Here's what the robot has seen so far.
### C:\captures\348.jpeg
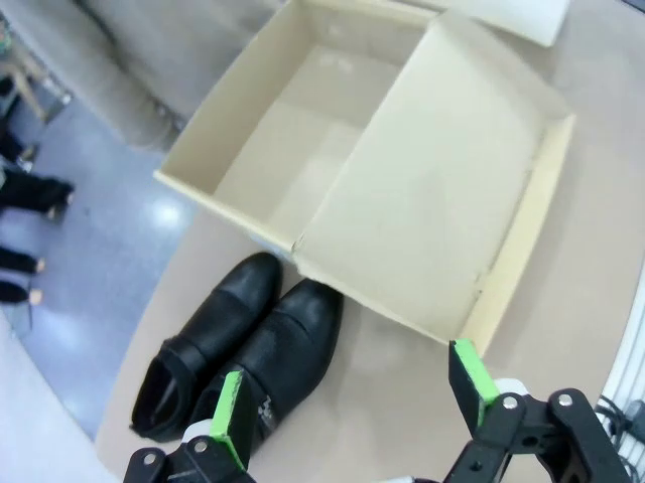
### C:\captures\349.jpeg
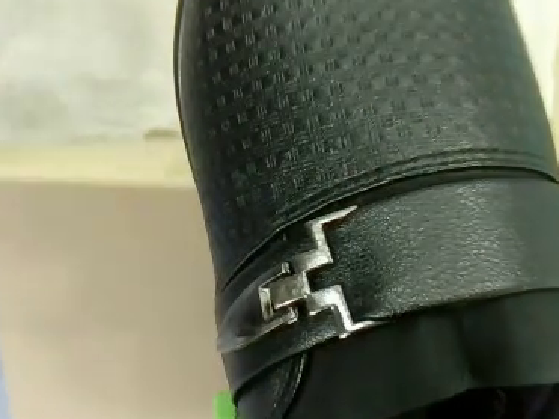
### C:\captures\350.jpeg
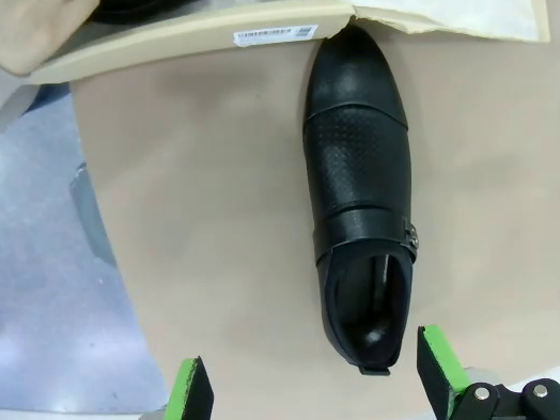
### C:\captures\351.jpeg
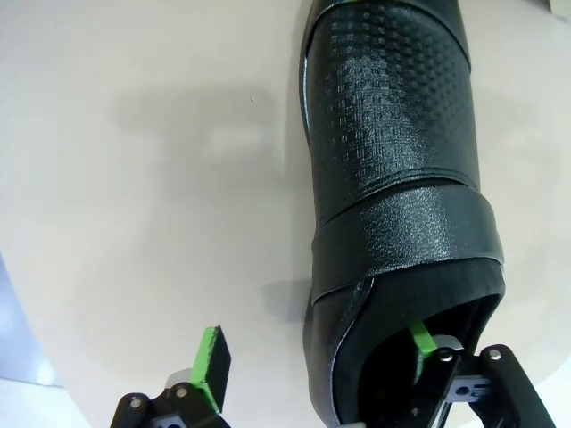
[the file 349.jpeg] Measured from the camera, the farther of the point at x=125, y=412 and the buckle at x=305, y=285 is the point at x=125, y=412.
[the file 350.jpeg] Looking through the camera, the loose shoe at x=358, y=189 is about 0.269 m away.
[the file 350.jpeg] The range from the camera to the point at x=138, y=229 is 0.341 m.
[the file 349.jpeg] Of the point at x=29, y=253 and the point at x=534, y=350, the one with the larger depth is the point at x=29, y=253.
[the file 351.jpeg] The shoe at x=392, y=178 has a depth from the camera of 0.097 m.
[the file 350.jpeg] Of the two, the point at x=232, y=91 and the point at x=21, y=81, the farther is the point at x=232, y=91.
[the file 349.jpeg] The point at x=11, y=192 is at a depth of 0.347 m.
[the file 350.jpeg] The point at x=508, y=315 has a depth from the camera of 0.394 m.
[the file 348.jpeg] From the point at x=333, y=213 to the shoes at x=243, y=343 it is 0.185 m.
